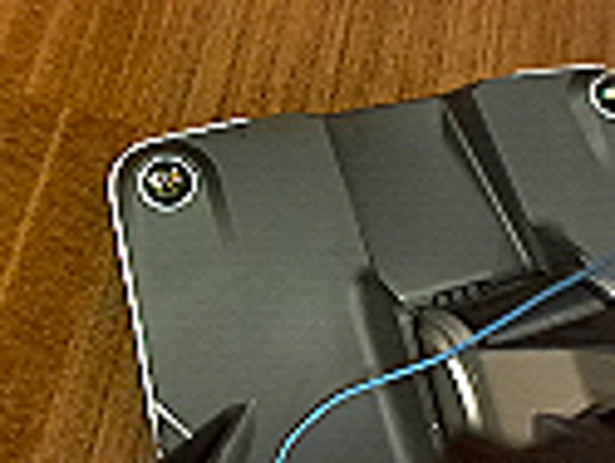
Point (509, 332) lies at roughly 335 millimeters from the camera.
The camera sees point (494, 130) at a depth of 518 millimeters.
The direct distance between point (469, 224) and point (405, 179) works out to 90 millimeters.
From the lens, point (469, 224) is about 511 millimeters away.
